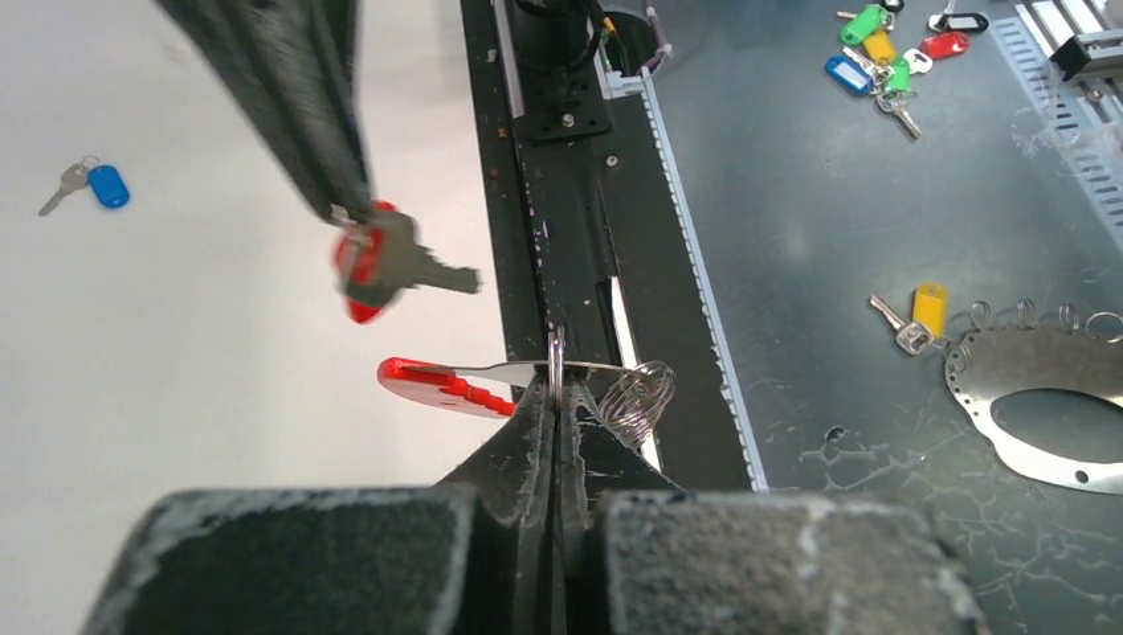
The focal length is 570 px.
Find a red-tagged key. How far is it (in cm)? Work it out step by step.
Pixel: (946, 45)
Edges: (921, 51), (968, 39)
Apparent span = sqrt((968 - 921)**2 + (51 - 39)**2) = 49 px
Physical span ~ 4.7 cm
Distance = focal length * physical span / apparent span = 570 * 4.7 / 49 = 54.7 cm
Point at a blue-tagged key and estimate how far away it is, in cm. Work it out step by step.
Pixel: (844, 69)
Edges: (829, 58), (869, 90)
Apparent span = sqrt((869 - 829)**2 + (90 - 58)**2) = 51 px
Physical span ~ 4.7 cm
Distance = focal length * physical span / apparent span = 570 * 4.7 / 51 = 52.5 cm
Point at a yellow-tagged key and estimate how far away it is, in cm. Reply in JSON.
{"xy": [930, 300], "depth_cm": 43.3}
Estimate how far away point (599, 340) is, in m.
0.42
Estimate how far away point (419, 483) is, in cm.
39.3
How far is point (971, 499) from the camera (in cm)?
38.1
